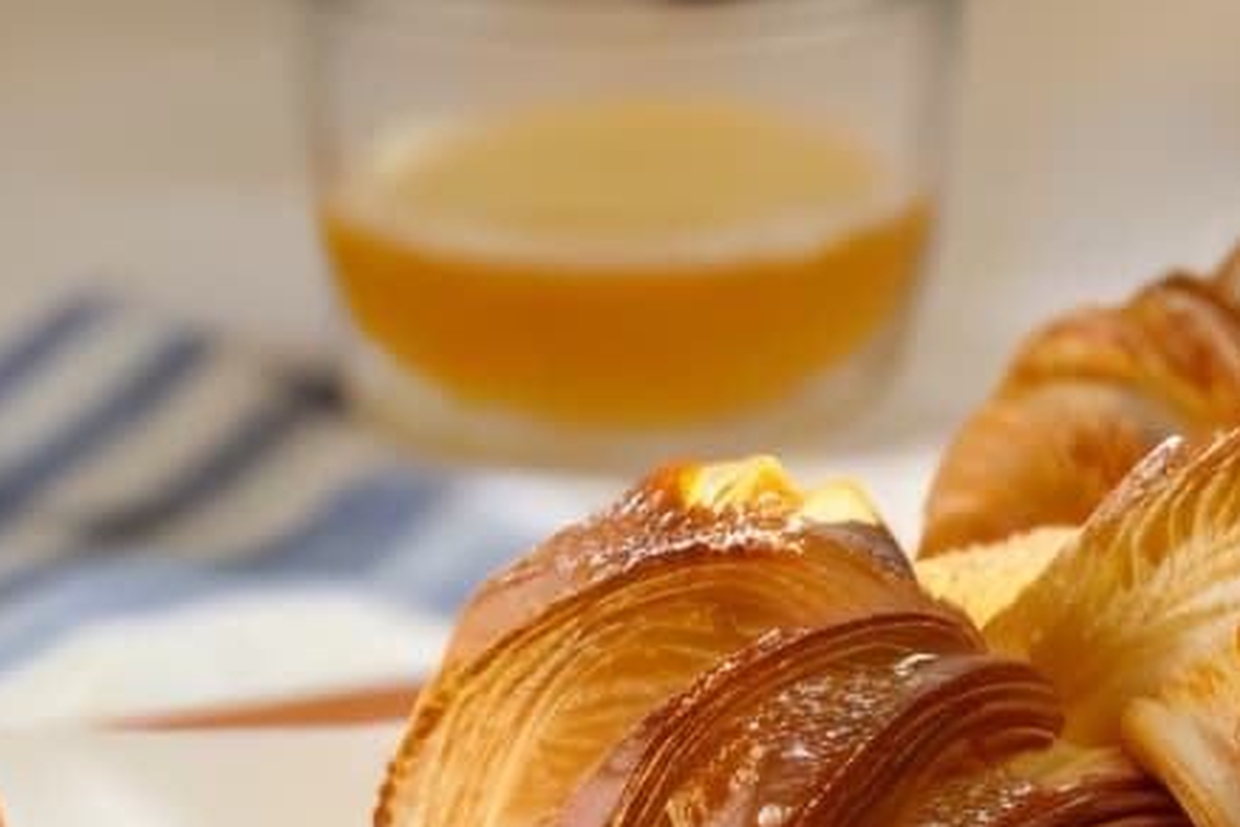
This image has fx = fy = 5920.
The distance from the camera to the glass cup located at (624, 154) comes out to 72.7 centimeters.
